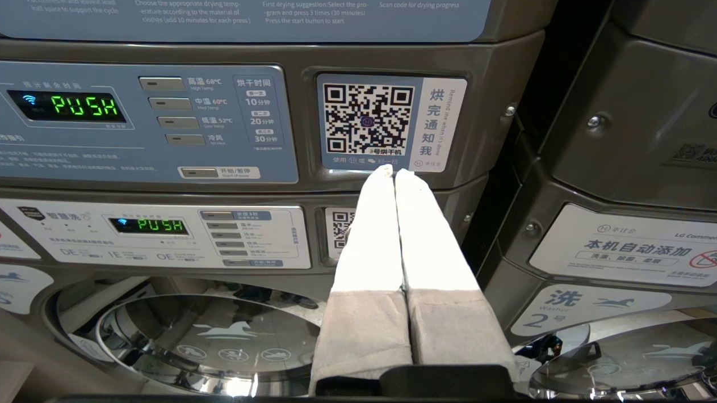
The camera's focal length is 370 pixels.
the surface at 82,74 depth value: 23.4cm
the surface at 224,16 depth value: 20.6cm
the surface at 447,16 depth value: 21.0cm
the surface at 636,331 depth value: 53.8cm
